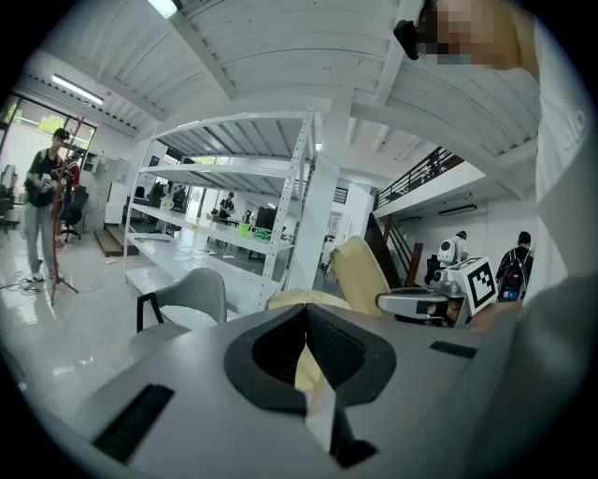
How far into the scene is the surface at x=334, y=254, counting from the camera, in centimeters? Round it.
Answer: 25 cm
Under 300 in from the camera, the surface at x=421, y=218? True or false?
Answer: true
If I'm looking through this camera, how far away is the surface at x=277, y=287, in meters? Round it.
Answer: 1.18 m
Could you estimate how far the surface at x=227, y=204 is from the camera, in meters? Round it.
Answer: 4.22 m
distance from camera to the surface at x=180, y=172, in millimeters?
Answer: 969 mm
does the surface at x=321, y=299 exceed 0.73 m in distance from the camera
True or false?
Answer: true
